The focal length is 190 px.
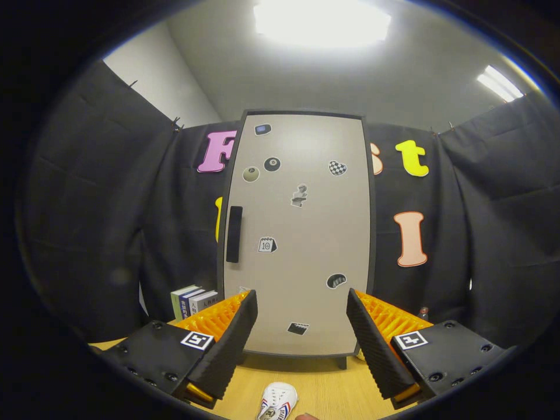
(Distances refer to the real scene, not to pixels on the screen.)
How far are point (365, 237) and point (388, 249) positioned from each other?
21.86 inches

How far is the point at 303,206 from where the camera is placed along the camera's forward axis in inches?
17.28

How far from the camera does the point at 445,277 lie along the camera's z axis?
2.065ft

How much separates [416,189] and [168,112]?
8.195ft

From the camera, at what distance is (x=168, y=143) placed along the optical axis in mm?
1208

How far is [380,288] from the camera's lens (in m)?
0.783

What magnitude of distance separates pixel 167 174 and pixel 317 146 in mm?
1057

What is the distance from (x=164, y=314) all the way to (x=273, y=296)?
906mm

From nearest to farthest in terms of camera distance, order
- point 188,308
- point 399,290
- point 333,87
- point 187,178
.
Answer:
1. point 188,308
2. point 399,290
3. point 187,178
4. point 333,87

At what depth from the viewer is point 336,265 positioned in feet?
1.316

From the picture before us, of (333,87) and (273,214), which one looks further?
(333,87)

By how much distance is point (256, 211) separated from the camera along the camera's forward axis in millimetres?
446

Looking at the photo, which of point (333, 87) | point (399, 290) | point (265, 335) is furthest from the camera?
point (333, 87)

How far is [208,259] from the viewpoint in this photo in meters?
0.924

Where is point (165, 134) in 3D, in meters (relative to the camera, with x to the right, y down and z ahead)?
(-0.914, -0.671, 1.182)

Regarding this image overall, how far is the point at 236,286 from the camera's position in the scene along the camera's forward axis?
1.353ft

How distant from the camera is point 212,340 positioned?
0.218 feet

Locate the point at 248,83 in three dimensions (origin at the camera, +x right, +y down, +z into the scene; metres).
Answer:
(-0.539, -2.111, 2.188)

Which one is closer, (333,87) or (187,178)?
(187,178)

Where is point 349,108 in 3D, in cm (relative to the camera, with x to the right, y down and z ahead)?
(93.9, -171.4, 228.9)

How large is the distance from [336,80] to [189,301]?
9.263 ft

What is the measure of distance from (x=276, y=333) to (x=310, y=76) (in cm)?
282.2

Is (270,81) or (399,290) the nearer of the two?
(399,290)
